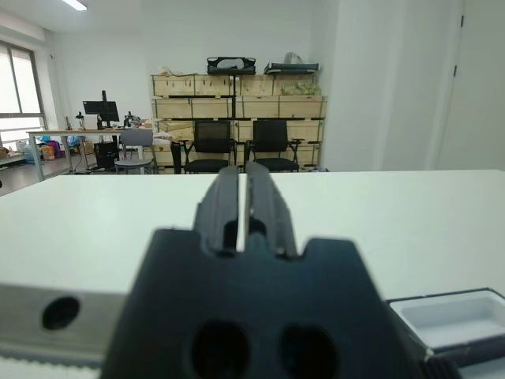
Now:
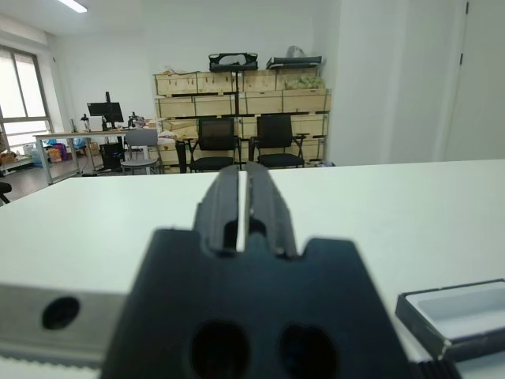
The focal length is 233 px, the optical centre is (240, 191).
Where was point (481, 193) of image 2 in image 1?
[470, 202]
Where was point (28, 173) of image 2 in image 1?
[19, 169]
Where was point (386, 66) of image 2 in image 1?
[381, 76]
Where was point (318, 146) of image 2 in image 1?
[313, 152]
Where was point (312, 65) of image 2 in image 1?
[309, 72]
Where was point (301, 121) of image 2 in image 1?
[296, 126]
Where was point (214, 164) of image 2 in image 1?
[209, 166]
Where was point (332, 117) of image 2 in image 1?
[327, 123]
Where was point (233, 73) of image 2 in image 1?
[231, 77]
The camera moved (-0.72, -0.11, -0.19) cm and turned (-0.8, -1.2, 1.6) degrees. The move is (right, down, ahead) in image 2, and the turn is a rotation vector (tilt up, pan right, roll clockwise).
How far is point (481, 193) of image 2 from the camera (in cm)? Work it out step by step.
Match in image 1: (470, 202)
Lens distortion: too large to triangulate
Depth by eye ≈ 44.8 cm
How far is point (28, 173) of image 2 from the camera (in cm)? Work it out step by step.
Match in image 1: (19, 169)
Lens distortion: small
Without the rotation = (19, 169) rotated by (0.8, 1.2, -1.6) degrees = (27, 172)
Disparity in x = 27 − 28 = -1 px, too small to triangulate
Depth by eye ≈ 410.0 cm
